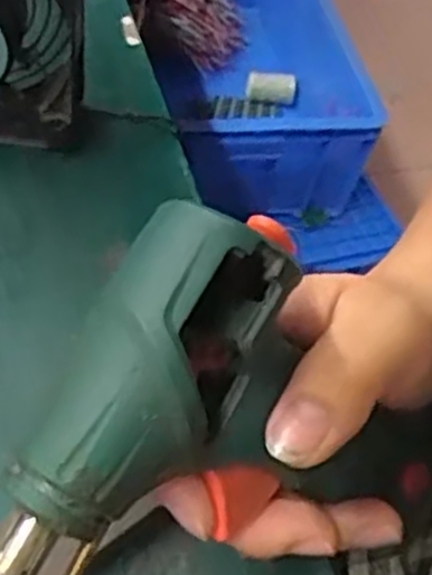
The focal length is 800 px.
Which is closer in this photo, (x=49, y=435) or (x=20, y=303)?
(x=49, y=435)

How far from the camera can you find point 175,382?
190mm

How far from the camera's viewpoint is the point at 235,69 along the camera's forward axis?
1258 millimetres

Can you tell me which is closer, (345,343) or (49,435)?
(49,435)

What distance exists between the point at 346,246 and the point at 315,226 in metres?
0.05

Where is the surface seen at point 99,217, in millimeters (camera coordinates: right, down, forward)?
(-55, -33, 367)

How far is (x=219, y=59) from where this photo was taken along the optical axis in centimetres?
124.7

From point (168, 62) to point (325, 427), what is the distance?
1056mm

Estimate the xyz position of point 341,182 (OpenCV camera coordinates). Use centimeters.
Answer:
(16.5, -14.0, 106.1)

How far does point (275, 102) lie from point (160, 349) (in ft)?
3.41

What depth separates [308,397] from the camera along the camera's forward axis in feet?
0.71

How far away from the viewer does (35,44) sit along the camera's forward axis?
0.38m

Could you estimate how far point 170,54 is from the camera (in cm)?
119.0

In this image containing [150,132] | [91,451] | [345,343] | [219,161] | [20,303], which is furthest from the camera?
[219,161]

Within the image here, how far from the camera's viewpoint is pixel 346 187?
1071mm

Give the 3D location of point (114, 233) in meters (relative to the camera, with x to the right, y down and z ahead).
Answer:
(-0.047, -0.025, 0.362)

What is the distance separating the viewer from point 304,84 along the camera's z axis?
1.19m

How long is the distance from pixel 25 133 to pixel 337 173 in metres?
0.70

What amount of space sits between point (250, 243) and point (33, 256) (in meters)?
0.17

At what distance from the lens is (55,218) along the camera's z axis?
36.1 centimetres

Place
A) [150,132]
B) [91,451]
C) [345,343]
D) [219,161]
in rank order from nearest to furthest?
[91,451], [345,343], [150,132], [219,161]
